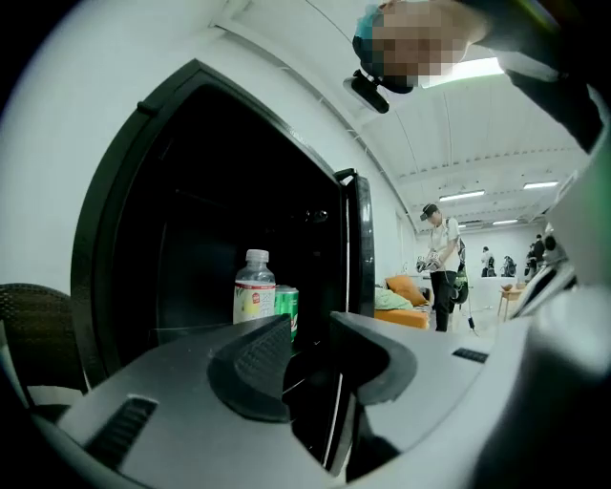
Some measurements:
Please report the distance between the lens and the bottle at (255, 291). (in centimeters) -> Depth: 22.6 cm.
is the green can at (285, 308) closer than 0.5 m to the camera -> yes
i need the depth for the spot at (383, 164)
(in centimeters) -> 230.7 cm.
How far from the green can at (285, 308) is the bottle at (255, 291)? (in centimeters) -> The distance is about 8.0 cm.
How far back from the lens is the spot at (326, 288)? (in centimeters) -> It's roughly 30.4 cm from the lens.
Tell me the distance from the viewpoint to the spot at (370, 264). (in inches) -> Depth: 11.5 in.
